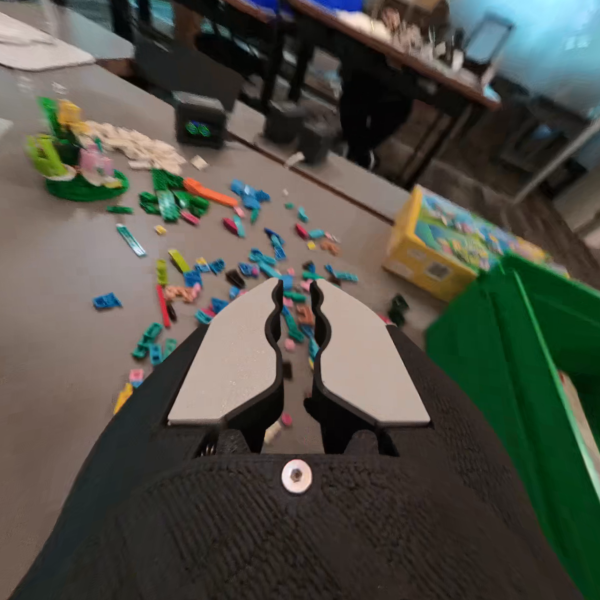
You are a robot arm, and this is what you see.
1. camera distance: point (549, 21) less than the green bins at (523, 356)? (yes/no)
No.
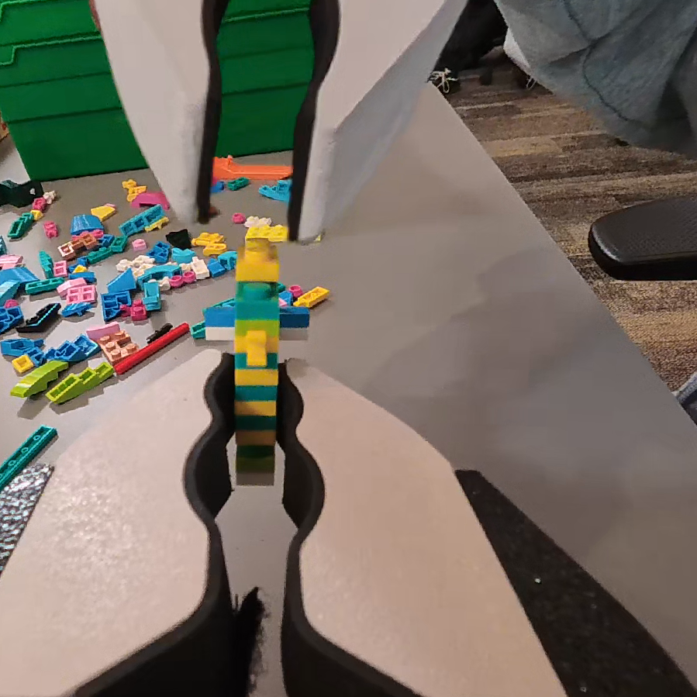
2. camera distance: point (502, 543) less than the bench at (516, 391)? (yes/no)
Yes.
